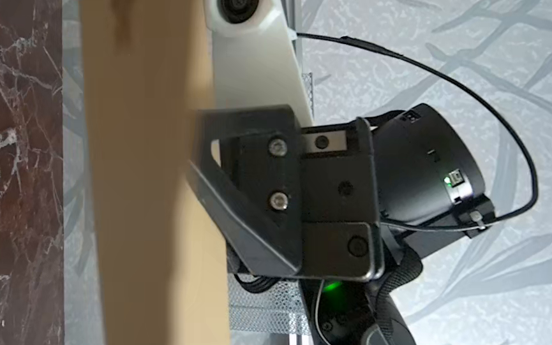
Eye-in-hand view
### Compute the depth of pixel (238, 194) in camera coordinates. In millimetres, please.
151

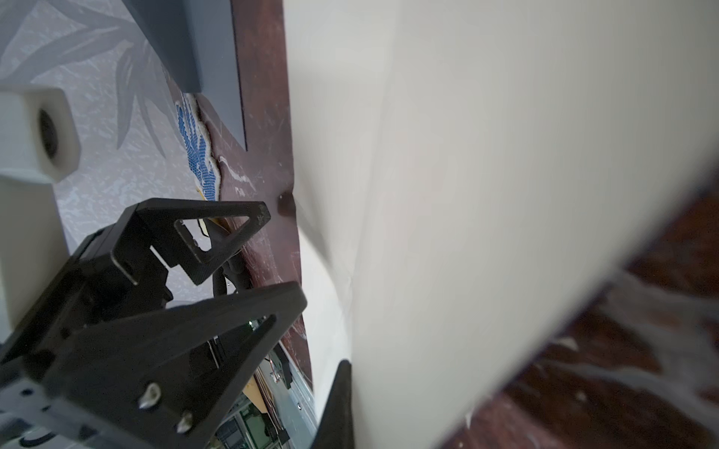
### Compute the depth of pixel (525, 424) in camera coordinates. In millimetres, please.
78

